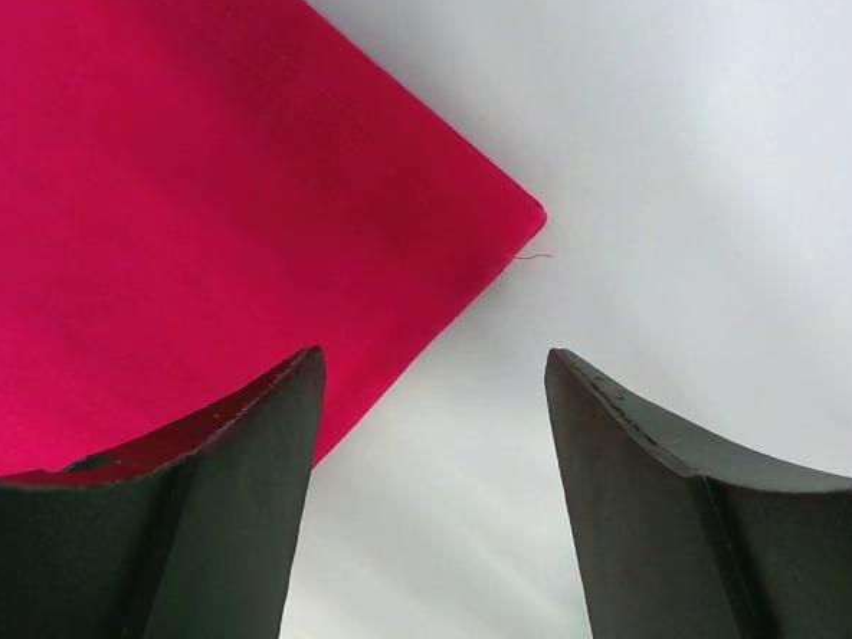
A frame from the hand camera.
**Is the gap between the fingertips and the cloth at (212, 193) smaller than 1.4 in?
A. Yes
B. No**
B. No

